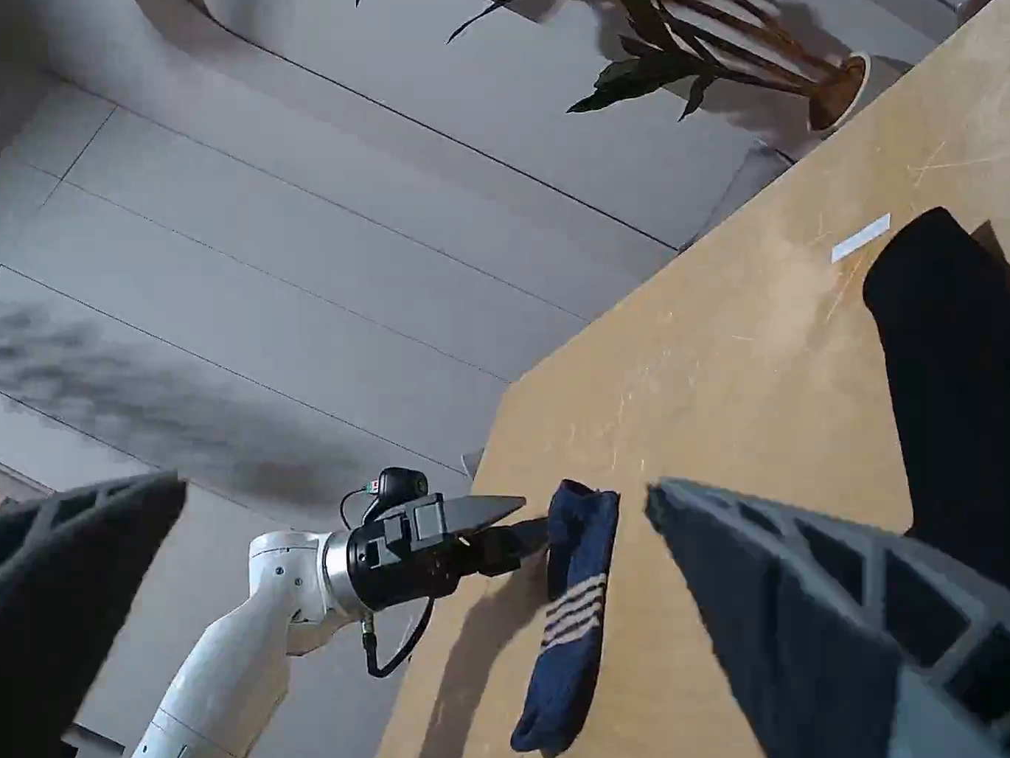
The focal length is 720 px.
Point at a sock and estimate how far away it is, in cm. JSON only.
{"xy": [559, 691], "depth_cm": 44.9}
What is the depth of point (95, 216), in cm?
265.3
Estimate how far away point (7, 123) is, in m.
2.71
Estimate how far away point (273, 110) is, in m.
2.58
